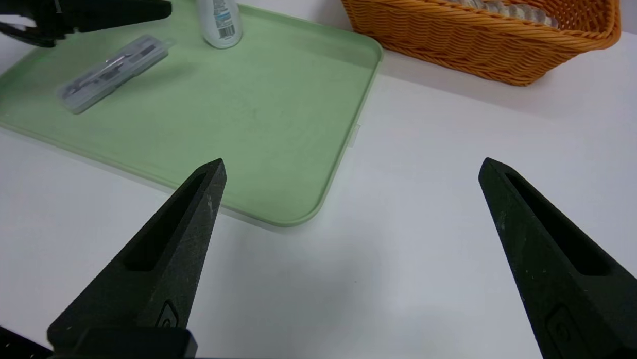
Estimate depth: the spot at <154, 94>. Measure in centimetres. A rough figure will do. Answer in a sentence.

The camera's distance to the spot at <154, 94> comes out to 37 cm.

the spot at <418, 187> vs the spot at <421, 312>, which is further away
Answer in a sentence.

Of the two, the spot at <418, 187> and the spot at <421, 312>, the farther is the spot at <418, 187>.

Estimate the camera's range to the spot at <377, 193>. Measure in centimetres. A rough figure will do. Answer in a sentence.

The depth of the spot at <377, 193> is 31 cm.

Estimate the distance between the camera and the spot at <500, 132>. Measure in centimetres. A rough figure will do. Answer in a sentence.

The distance between the lens and the spot at <500, 132> is 35 cm.

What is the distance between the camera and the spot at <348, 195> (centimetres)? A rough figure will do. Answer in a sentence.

The distance between the lens and the spot at <348, 195> is 31 cm.

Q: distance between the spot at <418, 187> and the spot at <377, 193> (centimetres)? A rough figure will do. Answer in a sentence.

Taking depth into account, the spot at <418, 187> and the spot at <377, 193> are 4 cm apart.

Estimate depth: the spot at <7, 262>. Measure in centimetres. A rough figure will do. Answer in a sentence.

Along the camera's viewing axis, the spot at <7, 262> is 27 cm out.

